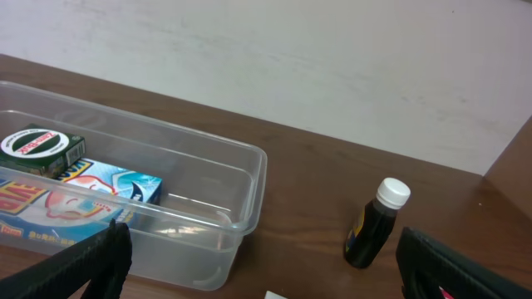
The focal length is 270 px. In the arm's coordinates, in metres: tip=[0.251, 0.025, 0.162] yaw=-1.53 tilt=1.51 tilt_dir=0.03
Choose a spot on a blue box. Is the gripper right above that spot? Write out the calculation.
Blue box: pixel (45, 215)
Spot straight below the gripper: below the image
Gap right in the image ≈ -0.157 m
Gap up in the image ≈ 0.095 m
Image right, in the arm's axes = (cos(yaw), sin(yaw)) = (cos(-1.53), sin(-1.53)) = (0.041, -0.999)
Image up, in the arm's axes = (-sin(yaw), cos(yaw)) = (0.999, 0.041)
Move = gap right · image right + gap up · image up = -0.157 · (0.041, -0.999) + 0.095 · (0.999, 0.041) = (0.088, 0.161) m
Goal = tip + move = (0.251, 0.025) + (0.088, 0.161) = (0.339, 0.186) m
Length of the move = √(0.088² + 0.161²) = 0.183 m
Lined up (within 0.02 m)? 0.183 ≥ 0.02, so no
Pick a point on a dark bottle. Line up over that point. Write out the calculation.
Dark bottle: pixel (371, 228)
Spot straight below the gripper: below the image
Gap right in the image ≈ 0.143 m
Gap up in the image ≈ 0.151 m
Image right, in the arm's axes = (cos(yaw), sin(yaw)) = (cos(-1.53), sin(-1.53)) = (0.041, -0.999)
Image up, in the arm's axes = (-sin(yaw), cos(yaw)) = (0.999, 0.041)
Move = gap right · image right + gap up · image up = 0.143 · (0.041, -0.999) + 0.151 · (0.999, 0.041) = (0.157, -0.137) m
Goal = tip + move = (0.251, 0.025) + (0.157, -0.137) = (0.408, -0.112) m
Length of the move = √(0.157² + (-0.137)²) = 0.208 m
Lined up already (within 0.02 m)? 0.208 ≥ 0.02, so no
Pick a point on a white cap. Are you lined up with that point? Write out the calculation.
White cap: pixel (394, 190)
Spot straight below the gripper: below the image
Gap right in the image ≈ 0.151 m
Gap up in the image ≈ 0.158 m
Image right, in the arm's axes = (cos(yaw), sin(yaw)) = (cos(-1.53), sin(-1.53)) = (0.041, -0.999)
Image up, in the arm's axes = (-sin(yaw), cos(yaw)) = (0.999, 0.041)
Move = gap right · image right + gap up · image up = 0.151 · (0.041, -0.999) + 0.158 · (0.999, 0.041) = (0.164, -0.144) m
Goal = tip + move = (0.251, 0.025) + (0.164, -0.144) = (0.415, -0.119) m
Length of the move = √(0.164² + (-0.144)²) = 0.218 m
Lined up (within 0.02 m)? 0.218 ≥ 0.02, so no
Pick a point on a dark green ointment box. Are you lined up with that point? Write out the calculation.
Dark green ointment box: pixel (41, 150)
Spot straight below the gripper: below the image
Gap right in the image ≈ -0.212 m
Gap up in the image ≈ 0.172 m
Image right, in the arm's axes = (cos(yaw), sin(yaw)) = (cos(-1.53), sin(-1.53)) = (0.041, -0.999)
Image up, in the arm's axes = (-sin(yaw), cos(yaw)) = (0.999, 0.041)
Move = gap right · image right + gap up · image up = -0.212 · (0.041, -0.999) + 0.172 · (0.999, 0.041) = (0.163, 0.219) m
Goal = tip + move = (0.251, 0.025) + (0.163, 0.219) = (0.414, 0.244) m
Length of the move = √(0.163² + 0.219²) = 0.273 m
Lined up (within 0.02 m)? 0.273 ≥ 0.02, so no
